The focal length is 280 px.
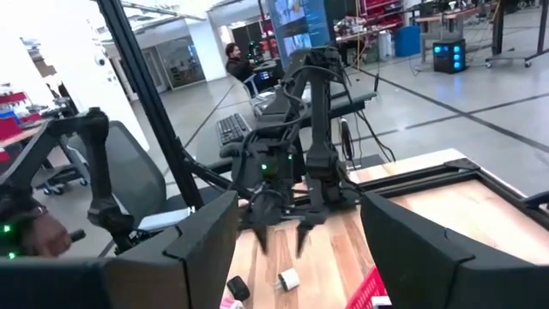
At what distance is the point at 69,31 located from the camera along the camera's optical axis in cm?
358.3

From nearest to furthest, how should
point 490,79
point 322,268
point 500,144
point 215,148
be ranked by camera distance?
point 322,268 → point 215,148 → point 500,144 → point 490,79

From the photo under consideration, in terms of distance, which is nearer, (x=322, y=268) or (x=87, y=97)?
(x=322, y=268)

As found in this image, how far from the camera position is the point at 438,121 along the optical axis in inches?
118.69

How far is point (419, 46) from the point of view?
18.510 feet

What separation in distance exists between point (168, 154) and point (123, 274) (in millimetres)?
689

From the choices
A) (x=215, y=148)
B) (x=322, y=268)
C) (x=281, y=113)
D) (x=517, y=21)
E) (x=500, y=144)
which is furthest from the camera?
(x=517, y=21)

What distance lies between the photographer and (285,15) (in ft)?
3.930

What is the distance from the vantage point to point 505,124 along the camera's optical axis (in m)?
2.614

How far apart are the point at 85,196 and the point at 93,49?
1.989 m

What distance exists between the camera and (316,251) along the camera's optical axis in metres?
0.636

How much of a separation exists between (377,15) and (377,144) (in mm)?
3794

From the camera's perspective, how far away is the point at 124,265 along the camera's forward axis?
4.0cm

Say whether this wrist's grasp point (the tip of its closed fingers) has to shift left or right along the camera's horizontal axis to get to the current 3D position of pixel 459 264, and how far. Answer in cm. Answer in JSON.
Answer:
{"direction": "right", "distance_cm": 2.8}

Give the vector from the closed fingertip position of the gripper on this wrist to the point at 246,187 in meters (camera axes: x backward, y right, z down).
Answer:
(-0.366, -0.058, 0.034)

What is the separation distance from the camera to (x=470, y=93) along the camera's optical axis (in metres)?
3.496

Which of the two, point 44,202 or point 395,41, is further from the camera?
point 395,41

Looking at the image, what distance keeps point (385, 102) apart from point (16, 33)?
517.8cm

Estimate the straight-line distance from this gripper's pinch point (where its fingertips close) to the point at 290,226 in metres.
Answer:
0.652

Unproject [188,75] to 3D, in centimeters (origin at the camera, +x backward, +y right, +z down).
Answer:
(-531.2, -164.0, -153.4)

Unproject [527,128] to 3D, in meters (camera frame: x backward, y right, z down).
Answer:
(-2.465, 2.259, -0.251)

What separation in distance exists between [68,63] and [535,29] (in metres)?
7.314

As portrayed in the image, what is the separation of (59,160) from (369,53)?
5907mm

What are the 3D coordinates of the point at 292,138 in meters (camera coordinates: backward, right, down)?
(-0.507, 0.034, -0.032)

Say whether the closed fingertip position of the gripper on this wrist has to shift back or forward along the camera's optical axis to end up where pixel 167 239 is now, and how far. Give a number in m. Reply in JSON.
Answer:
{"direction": "back", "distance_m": 0.042}

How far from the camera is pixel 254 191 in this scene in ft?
1.542

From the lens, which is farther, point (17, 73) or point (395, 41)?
point (395, 41)
